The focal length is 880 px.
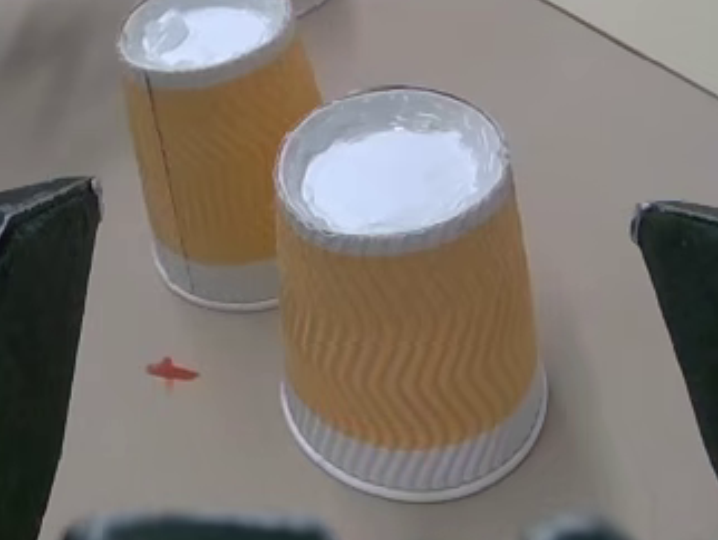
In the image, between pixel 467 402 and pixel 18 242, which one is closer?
pixel 18 242

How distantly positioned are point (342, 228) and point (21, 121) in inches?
8.92

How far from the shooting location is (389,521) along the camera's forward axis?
23.0 centimetres

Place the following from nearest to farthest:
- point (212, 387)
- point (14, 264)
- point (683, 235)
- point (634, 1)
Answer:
1. point (14, 264)
2. point (683, 235)
3. point (212, 387)
4. point (634, 1)

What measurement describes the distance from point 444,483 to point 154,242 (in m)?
0.12

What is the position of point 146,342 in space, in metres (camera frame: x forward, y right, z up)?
(0.276, -0.066, -0.022)

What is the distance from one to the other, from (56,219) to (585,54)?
0.32m

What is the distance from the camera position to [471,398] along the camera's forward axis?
0.21 meters

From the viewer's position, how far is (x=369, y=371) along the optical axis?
0.21 meters

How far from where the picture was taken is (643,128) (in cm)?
32.9

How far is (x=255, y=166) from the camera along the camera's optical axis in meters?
0.25

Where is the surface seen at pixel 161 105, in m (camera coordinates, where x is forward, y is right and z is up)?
(0.235, -0.054, 0.045)

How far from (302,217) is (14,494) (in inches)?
4.80

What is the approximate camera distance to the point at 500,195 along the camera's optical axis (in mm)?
192

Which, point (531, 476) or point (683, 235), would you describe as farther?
point (531, 476)

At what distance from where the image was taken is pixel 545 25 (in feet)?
1.26

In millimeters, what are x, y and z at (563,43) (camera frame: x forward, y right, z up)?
(373, 87, 97)

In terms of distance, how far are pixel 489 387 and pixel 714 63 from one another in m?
0.21

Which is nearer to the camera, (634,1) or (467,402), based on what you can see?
(467,402)

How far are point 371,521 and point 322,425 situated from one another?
2.6cm

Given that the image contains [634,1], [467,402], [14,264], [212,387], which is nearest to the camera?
[14,264]

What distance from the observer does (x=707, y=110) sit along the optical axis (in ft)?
1.10

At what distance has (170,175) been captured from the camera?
248 millimetres
